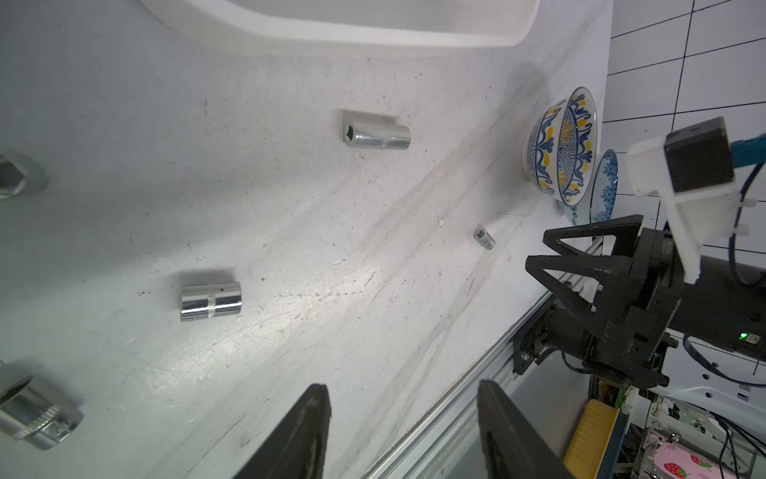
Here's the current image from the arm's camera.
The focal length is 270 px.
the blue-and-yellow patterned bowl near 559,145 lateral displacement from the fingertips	17.3 centimeters to the right
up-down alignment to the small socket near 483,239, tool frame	4.9 centimeters down
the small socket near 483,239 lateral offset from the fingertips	10.3 centimeters to the right
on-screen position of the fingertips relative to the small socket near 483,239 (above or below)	below
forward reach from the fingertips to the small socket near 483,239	20.8 centimeters
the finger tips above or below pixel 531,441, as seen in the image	above
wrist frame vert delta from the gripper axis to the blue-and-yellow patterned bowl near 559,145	4.3 centimeters up
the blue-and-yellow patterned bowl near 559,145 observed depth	27.9 centimeters
